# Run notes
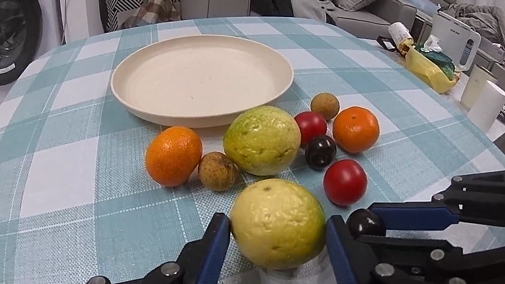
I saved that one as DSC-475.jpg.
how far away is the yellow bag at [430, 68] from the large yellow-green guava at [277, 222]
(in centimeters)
approx. 68.4 cm

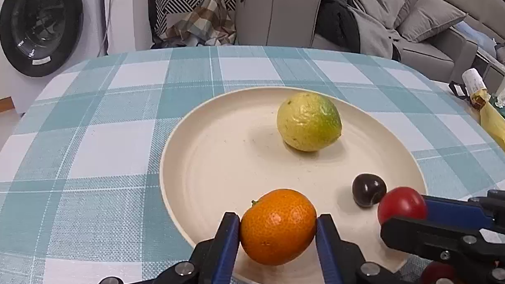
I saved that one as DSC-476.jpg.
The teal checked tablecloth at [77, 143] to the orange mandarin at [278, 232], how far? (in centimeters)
approx. 21.1 cm

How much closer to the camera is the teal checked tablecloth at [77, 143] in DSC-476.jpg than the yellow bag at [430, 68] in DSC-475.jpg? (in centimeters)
39.3 cm

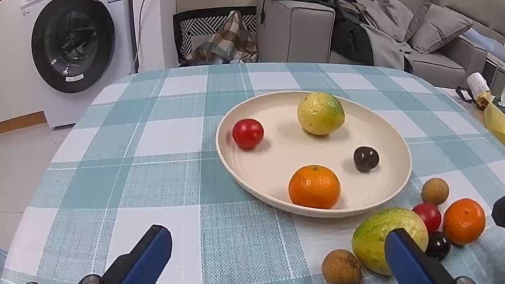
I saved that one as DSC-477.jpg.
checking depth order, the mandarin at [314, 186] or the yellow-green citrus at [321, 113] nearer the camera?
the mandarin

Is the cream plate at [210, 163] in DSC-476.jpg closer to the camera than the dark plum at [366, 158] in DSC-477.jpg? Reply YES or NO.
YES

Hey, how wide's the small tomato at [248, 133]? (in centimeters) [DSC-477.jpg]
approx. 3.1 cm

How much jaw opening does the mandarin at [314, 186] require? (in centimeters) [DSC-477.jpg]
approx. 4.0 cm

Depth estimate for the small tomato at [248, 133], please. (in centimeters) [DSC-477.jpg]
approx. 24.4 cm

